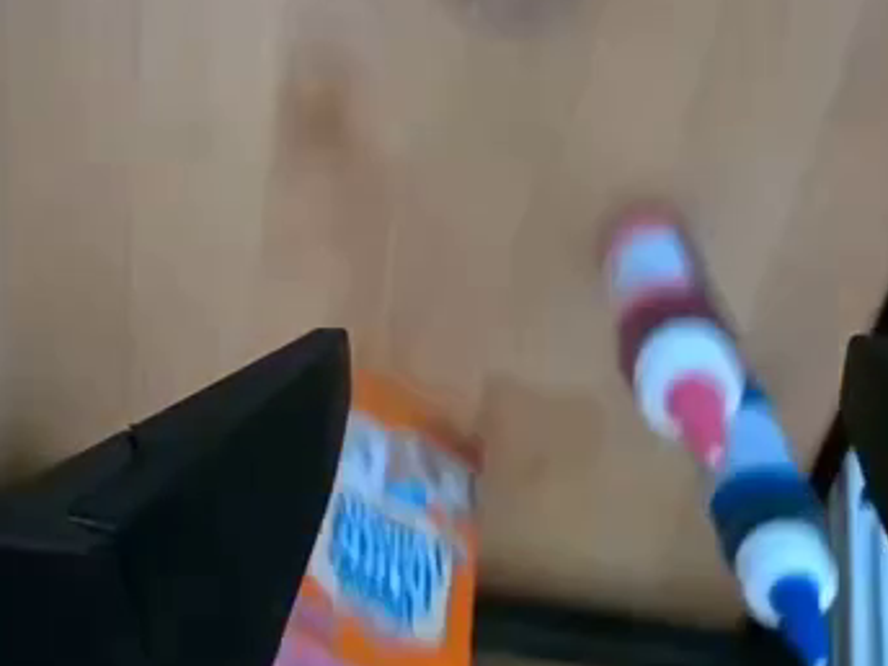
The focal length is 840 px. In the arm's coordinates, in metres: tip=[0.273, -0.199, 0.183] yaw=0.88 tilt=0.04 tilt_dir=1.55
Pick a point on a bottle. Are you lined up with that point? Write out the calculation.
Bottle: pixel (711, 427)
Spot straight below the gripper: (529, 104)
Error right in the picture ~ 0.042 m
Error up in the picture ~ -0.061 m
Picture right, in the arm's axes = (cos(yaw), sin(yaw)) = (cos(0.88), sin(0.88)) = (0.637, 0.771)
Picture up, in the arm's axes = (-sin(yaw), cos(yaw)) = (-0.771, 0.637)
Move = error right * picture right + error up * picture up = 0.042 * (0.637, 0.771) + (-0.061) * (-0.771, 0.637) = (0.074, -0.006) m
New position = tip + move = (0.273, -0.199) + (0.074, -0.006) = (0.347, -0.205) m
Length of the move = sqrt(0.074**2 + (-0.006)**2) = 0.074 m
Lined up (within 0.02 m)? 0.074 >= 0.02, so no
